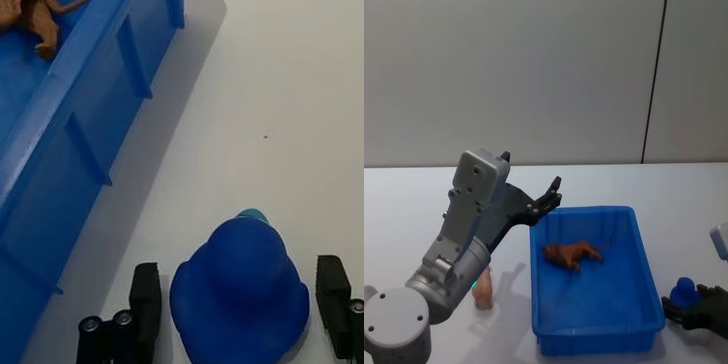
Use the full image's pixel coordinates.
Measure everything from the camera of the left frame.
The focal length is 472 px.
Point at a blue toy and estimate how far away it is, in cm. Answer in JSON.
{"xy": [240, 297], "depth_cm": 14.0}
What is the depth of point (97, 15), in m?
0.155
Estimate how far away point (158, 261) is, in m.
0.185
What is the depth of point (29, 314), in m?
0.162
